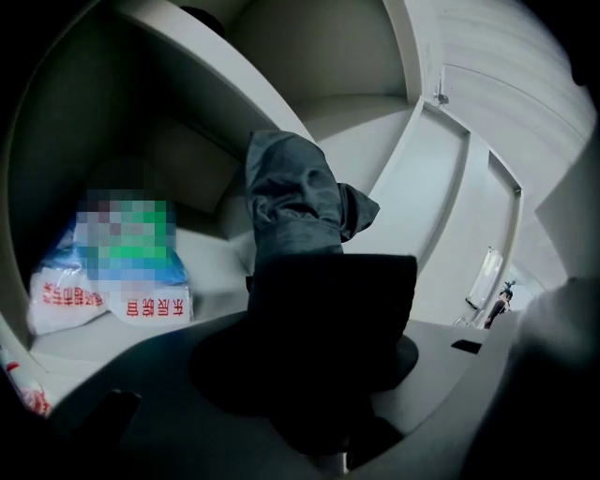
In this image, is the point at (400, 126) over 10cm away from the camera?
[A] No [B] Yes
=> B
the depth at the point at (192, 230)?
[A] 27.1cm [B] 53.4cm [C] 13.8cm [D] 105.0cm
=> A
what is distance between the point at (192, 230) and the point at (218, 230)
[A] 12.7cm [B] 8.1cm
=> B
For this image, is the point at (418, 142) less than 30cm away from the camera?
[A] No [B] Yes
=> B
From the camera's point of view, is the point at (181, 322) or the point at (342, 170) farther away?
[A] the point at (342, 170) [B] the point at (181, 322)
=> A
